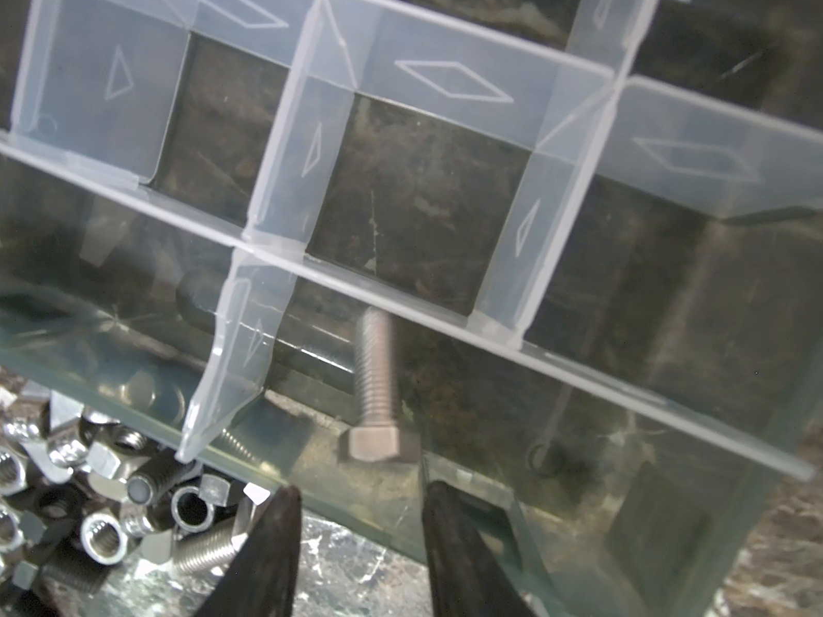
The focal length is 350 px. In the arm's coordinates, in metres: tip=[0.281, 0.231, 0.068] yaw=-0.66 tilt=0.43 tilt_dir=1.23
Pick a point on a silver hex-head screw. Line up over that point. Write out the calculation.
Silver hex-head screw: at (373, 373)
Spot straight below the gripper: (369, 456)
Gap right in the picture ≈ 0.000 m
Gap up in the picture ≈ 0.026 m
Picture right, in the arm's axes = (cos(yaw), sin(yaw)) = (cos(-0.66), sin(-0.66)) = (0.790, -0.613)
Picture up, in the arm's axes = (-sin(yaw), cos(yaw)) = (0.613, 0.790)
Move = gap right * picture right + gap up * picture up = 0.000 * (0.790, -0.613) + 0.026 * (0.613, 0.790) = (0.016, 0.021) m
New position = tip + move = (0.281, 0.231) + (0.016, 0.021) = (0.297, 0.252) m
Distance to move = sqrt(0.016^2 + 0.021^2) = 0.026 m
Lined up before moving (within 0.02 m)? 0.026 >= 0.02, so no
